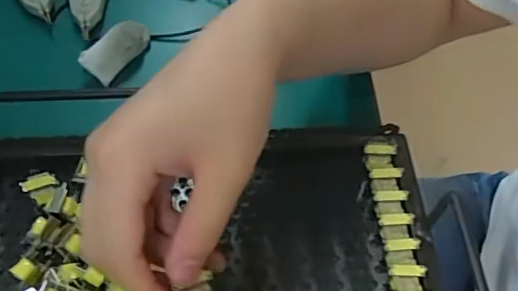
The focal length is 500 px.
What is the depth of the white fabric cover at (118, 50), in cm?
38.0
